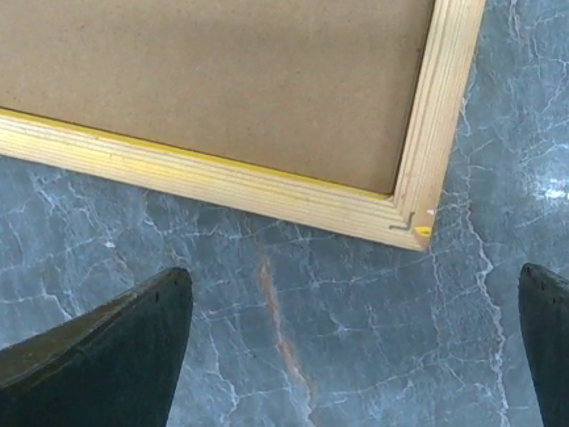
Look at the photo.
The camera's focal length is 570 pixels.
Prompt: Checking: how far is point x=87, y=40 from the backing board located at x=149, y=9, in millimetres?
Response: 26 millimetres

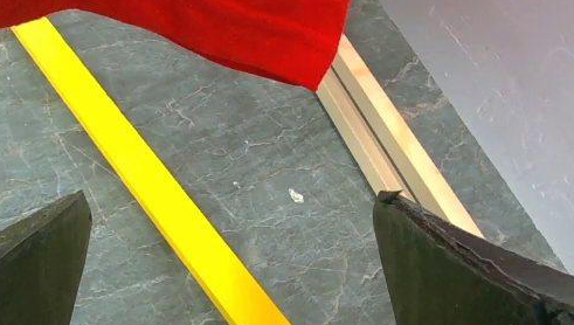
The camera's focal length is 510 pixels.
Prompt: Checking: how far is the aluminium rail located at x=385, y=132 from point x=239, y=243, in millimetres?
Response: 101 millimetres

